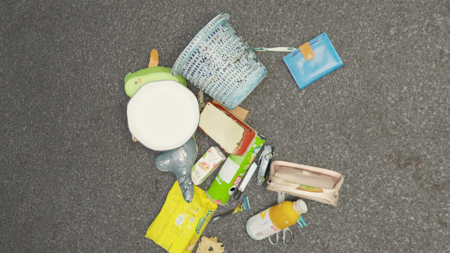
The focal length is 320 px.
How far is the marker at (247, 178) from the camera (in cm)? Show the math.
Edge pixels: (256, 162), (234, 199)
Physical size across the view ≈ 12.8 cm
Size in the image = sqrt((256 - 234)^2 + (199 - 162)^2) = 43 px
Distance from the camera = focal length * physical size / size in the image = 320 * 12.8 / 43 = 95.3 cm
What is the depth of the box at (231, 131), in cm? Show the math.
Edge pixels: (201, 111), (248, 148)
Physical size across the view ≈ 16.7 cm
Size in the image = sqrt((248 - 201)^2 + (148 - 111)^2) = 60 px
Distance from the camera = focal length * physical size / size in the image = 320 * 16.7 / 60 = 89.1 cm
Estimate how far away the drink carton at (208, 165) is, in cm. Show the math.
Edge pixels: (221, 150), (192, 180)
Physical size across the view ≈ 12.7 cm
Size in the image = sqrt((221 - 192)^2 + (180 - 150)^2) = 42 px
Distance from the camera = focal length * physical size / size in the image = 320 * 12.7 / 42 = 96.8 cm
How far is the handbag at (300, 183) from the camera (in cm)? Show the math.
Edge pixels: (270, 172), (339, 189)
Physical size across the view ≈ 17.8 cm
Size in the image = sqrt((339 - 270)^2 + (189 - 172)^2) = 71 px
Distance from the camera = focal length * physical size / size in the image = 320 * 17.8 / 71 = 80.2 cm
